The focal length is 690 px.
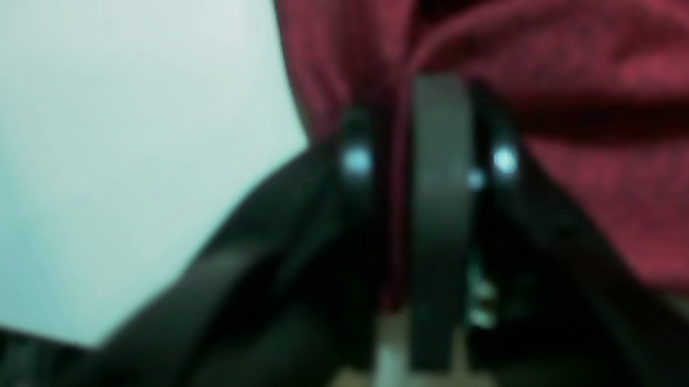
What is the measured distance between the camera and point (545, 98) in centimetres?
11.6

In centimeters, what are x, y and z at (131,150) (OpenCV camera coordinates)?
(-4.2, -0.9, 14.4)

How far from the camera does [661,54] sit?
0.374ft

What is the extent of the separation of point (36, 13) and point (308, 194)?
8.7 centimetres

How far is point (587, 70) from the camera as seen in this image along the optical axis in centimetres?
11.4

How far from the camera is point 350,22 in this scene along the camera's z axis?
0.124m

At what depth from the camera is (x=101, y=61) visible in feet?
0.475

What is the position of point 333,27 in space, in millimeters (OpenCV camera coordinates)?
(-2, -30, 125)

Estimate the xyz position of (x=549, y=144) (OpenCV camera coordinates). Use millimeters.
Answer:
(37, -9, 121)

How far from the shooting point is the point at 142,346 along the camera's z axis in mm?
70

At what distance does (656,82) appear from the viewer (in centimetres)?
11.2

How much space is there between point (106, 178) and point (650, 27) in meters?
0.108

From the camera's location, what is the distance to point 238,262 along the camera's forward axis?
0.269ft

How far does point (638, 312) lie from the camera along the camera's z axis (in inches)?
2.77

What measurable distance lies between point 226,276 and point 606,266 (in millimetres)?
43
